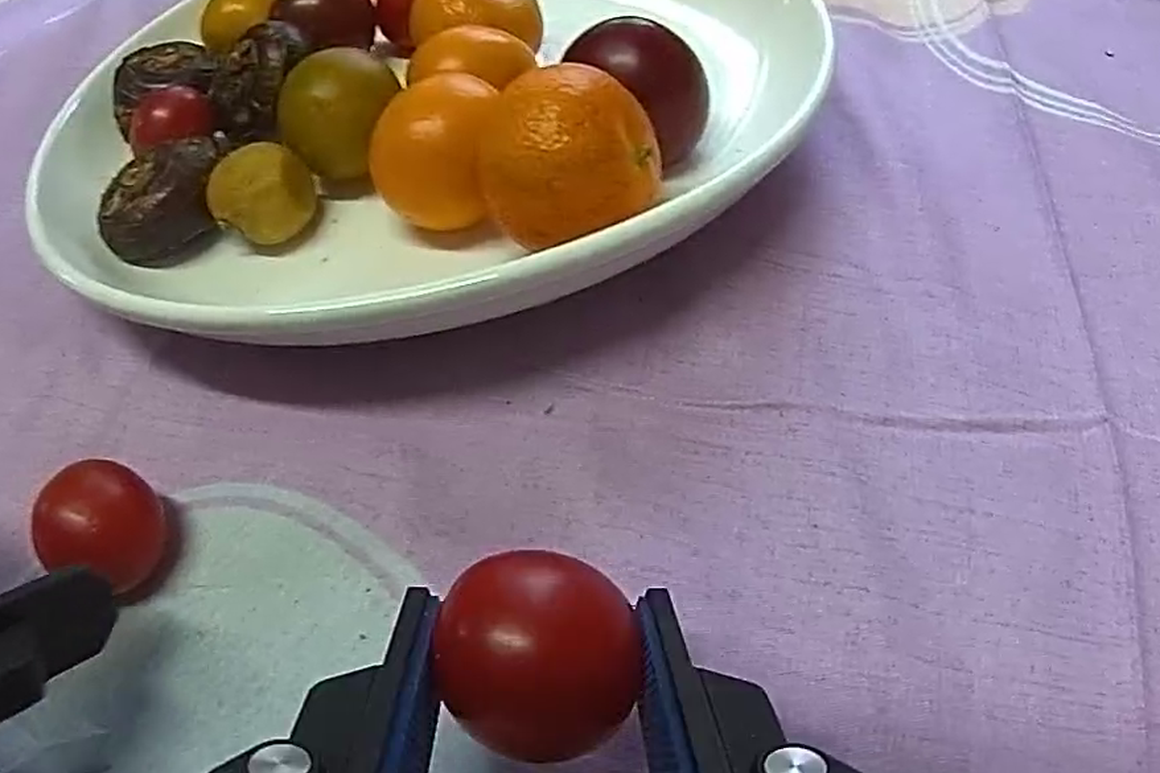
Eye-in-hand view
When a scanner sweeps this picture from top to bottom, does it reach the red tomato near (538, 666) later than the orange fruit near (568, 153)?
Yes
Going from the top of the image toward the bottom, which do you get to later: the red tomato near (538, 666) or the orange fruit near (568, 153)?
The red tomato
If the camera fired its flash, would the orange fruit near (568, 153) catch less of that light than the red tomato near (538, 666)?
Yes
